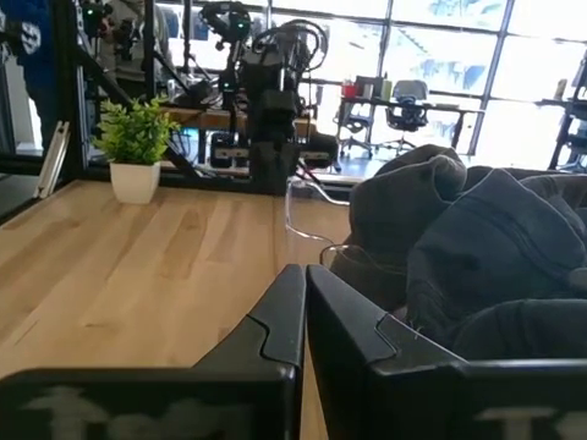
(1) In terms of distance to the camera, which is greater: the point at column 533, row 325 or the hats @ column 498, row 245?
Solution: hats @ column 498, row 245
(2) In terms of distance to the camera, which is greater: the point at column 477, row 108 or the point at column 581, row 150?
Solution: point at column 477, row 108
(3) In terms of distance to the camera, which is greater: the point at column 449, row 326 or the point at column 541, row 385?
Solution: point at column 449, row 326
